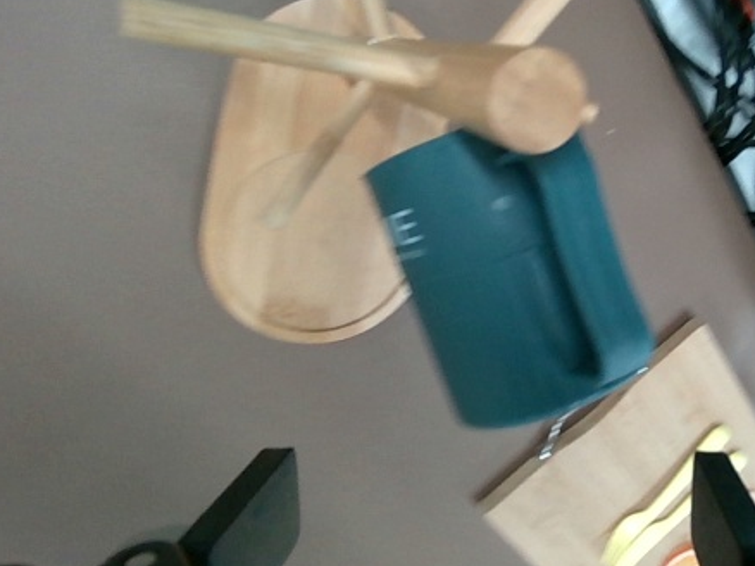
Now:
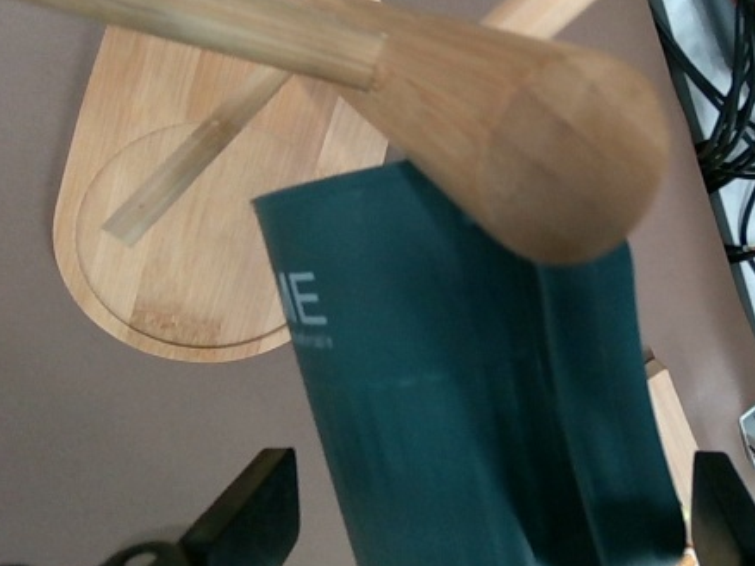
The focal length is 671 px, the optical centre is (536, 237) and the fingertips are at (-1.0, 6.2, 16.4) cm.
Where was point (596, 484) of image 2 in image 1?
[594, 304]
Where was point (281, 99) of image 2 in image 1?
[359, 127]
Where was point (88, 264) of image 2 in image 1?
[227, 271]
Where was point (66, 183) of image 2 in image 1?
[206, 211]
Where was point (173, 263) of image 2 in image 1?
[288, 265]
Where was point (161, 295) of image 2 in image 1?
[281, 292]
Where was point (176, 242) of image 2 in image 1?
[290, 248]
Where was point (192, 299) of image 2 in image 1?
[304, 293]
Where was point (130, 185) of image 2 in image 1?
[253, 206]
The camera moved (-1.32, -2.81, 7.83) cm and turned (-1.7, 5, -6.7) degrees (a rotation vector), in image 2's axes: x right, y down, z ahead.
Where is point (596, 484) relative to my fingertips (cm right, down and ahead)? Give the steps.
Same point in image 1: (594, 304)
Lens distortion: small
Without the rotation = (594, 304) rotated by (1.7, -5, 6.7) degrees = (528, 287)
Disparity in y = 287 - 484 = -197 px
Pixels from centre = 287 - 237 = 50 px
Depth = (focal length * move down - pixels from centre * move ahead) / disparity = (671 * (-2.81) - 50 * 7.83) / (-197) = (-1885.51 - 391.5) / (-197) = -2277.01 / (-197) = 11.6 cm
Right of the camera = (x - centre x) * depth / focal length = (596 - 536) * 11.6 / 671 = 1.0 cm
Down from the camera = (y - centre y) * depth / focal length = (484 - 237) * 11.6 / 671 = 4.3 cm
Offset = (right, down, depth) - fingertips = (1.0, 4.3, 11.6) - (-1.0, 6.2, 16.4) = (2.0, -1.9, -4.8) cm
Is that point where the fingertips would close? no
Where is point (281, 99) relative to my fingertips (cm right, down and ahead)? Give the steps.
Same point in image 1: (359, 127)
Lens distortion: small, but the point shifts too little to triangulate reliably
Depth ≈ 32.1 cm
Right of the camera = (x - centre x) * depth / focal length = (281 - 536) * 32.1 / 671 = -12.2 cm
Down from the camera = (y - centre y) * depth / focal length = (99 - 237) * 32.1 / 671 = -6.6 cm
Offset = (right, down, depth) - fingertips = (-12.2, -6.6, 32.1) - (-1.0, 6.2, 16.4) = (-11.2, -12.8, 15.7) cm
Is that point where the fingertips would close? no
